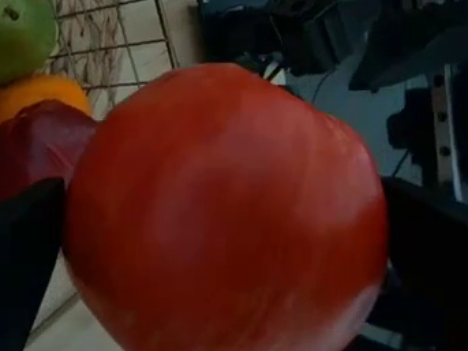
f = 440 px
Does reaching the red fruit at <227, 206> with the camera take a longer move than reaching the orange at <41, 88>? No.
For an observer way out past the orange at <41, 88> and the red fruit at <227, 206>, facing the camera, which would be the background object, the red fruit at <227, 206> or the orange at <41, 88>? The red fruit.
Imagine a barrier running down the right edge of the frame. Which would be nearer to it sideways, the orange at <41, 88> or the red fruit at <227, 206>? The red fruit.
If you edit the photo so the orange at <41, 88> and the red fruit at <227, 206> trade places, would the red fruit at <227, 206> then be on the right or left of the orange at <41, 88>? Left.
